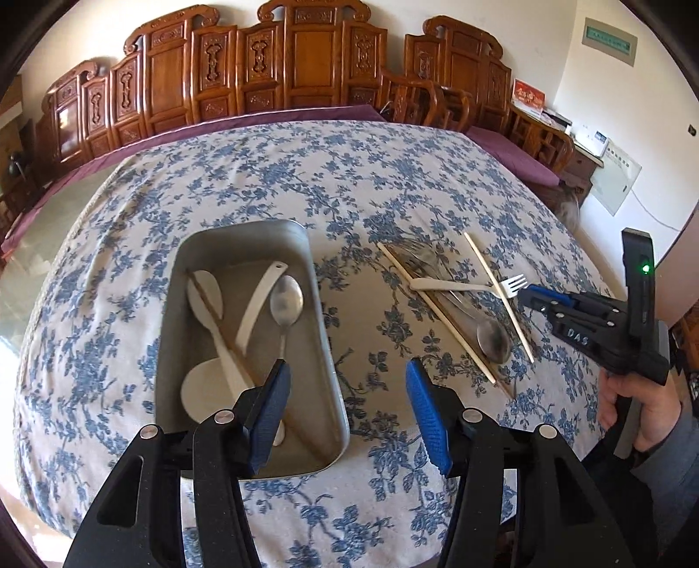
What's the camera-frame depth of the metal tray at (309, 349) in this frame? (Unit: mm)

222 mm

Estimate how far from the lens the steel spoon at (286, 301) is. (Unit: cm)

23.5 cm

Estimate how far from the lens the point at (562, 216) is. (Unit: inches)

50.3 in

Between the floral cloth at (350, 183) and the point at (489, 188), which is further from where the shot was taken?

The point at (489, 188)

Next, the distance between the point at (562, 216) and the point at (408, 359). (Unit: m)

1.788 m

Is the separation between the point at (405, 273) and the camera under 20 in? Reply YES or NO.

YES

